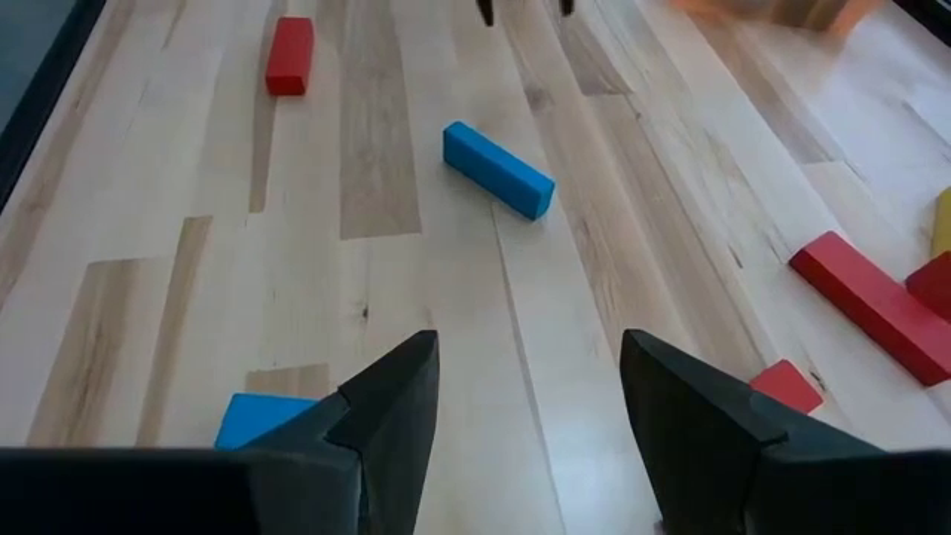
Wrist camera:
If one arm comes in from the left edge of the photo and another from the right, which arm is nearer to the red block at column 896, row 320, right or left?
Right.
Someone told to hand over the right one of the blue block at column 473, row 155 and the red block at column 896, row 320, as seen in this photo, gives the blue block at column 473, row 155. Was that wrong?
Yes.
